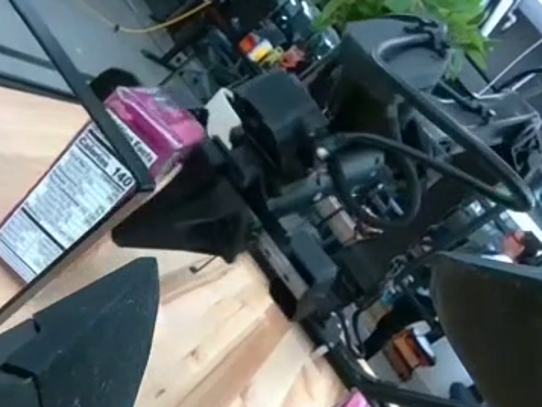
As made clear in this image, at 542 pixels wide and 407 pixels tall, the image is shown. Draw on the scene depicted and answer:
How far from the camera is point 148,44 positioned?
3.532 m

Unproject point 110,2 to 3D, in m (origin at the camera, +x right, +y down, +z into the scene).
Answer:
(-1.157, -1.442, 3.427)

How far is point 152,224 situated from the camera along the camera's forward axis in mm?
299

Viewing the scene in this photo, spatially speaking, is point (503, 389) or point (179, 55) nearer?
point (503, 389)

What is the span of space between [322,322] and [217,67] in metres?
3.004

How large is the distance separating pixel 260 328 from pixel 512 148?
36.4 cm

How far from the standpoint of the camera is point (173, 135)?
24.4 cm

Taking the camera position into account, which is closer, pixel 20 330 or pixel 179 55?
pixel 20 330

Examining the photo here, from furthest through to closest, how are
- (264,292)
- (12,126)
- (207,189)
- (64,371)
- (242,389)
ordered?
(264,292) → (242,389) → (12,126) → (207,189) → (64,371)

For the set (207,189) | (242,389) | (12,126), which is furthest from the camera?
(242,389)

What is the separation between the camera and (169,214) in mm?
304

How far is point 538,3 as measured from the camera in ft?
12.288

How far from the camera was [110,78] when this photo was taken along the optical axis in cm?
67.5

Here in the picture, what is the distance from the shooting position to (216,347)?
1.618 ft

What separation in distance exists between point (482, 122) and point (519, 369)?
0.459 m

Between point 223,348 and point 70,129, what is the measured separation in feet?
0.866

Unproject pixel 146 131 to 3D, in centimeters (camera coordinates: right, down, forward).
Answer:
(-6.1, -3.5, 23.6)

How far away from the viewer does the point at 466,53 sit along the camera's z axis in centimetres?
58.3

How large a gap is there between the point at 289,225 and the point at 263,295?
418mm

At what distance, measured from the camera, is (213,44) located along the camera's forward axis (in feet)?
11.483

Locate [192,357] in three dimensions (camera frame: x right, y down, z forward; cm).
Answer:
(-7.2, 13.8, 44.2)

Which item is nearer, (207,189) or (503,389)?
(503,389)

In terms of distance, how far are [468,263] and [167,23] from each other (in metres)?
3.761
